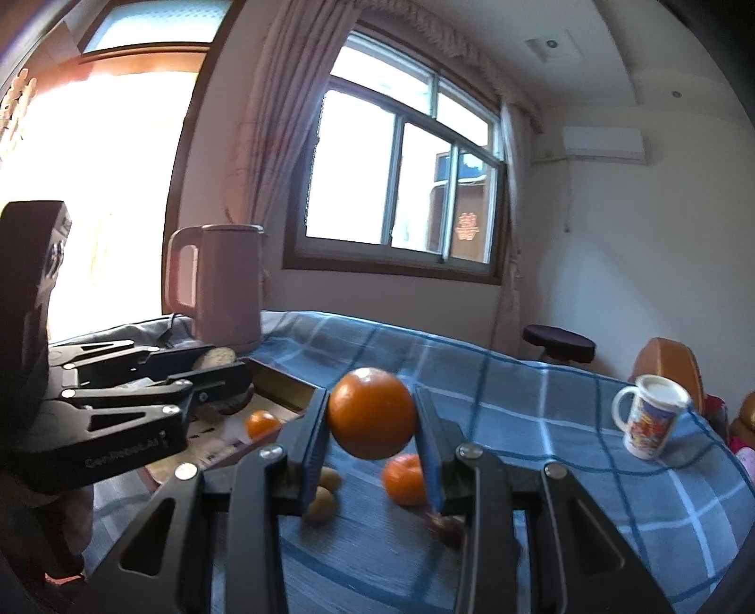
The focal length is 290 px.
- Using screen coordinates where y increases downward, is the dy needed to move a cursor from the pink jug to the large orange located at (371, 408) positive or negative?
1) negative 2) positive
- 2
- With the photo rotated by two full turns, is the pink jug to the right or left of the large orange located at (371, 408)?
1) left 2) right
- 1
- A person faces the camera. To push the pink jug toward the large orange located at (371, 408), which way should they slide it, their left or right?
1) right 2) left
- 2
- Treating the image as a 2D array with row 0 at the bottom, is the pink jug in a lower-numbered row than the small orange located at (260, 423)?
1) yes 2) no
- 2
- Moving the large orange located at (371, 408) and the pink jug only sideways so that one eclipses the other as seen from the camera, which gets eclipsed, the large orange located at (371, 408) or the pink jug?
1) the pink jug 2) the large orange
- 1
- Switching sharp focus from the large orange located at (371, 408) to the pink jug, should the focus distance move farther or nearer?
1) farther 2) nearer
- 1
